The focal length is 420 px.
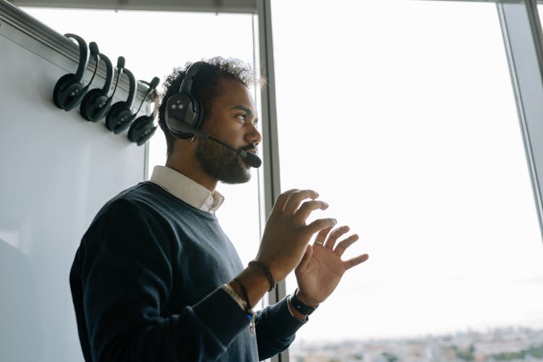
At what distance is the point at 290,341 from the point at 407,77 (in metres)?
1.14

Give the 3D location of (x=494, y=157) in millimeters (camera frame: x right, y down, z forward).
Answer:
(874, -92, 1660)

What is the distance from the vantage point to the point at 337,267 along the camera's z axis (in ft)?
3.42

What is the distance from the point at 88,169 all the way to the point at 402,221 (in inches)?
41.6

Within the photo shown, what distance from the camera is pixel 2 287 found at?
904 mm

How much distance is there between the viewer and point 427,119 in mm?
1656

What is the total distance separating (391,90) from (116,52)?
3.53 ft

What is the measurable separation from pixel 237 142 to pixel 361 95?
0.82 meters

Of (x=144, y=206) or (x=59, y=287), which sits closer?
(x=144, y=206)

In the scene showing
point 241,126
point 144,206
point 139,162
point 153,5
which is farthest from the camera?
point 153,5

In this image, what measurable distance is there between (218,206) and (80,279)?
36cm

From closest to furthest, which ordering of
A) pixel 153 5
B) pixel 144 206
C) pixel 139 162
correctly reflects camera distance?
pixel 144 206 → pixel 139 162 → pixel 153 5

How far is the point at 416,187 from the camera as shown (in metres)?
1.58

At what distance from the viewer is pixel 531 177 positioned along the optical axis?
5.44 ft

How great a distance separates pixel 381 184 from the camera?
1571 mm

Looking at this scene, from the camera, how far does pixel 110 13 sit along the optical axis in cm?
167

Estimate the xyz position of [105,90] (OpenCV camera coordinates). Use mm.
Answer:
(-451, -245, 1152)

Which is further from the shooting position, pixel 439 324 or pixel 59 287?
pixel 439 324

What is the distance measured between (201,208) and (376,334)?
33.0 inches

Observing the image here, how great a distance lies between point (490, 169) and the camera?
64.6 inches

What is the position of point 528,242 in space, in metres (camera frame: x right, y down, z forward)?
(0.96, 0.23, 1.59)

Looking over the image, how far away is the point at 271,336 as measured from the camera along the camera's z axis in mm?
1049
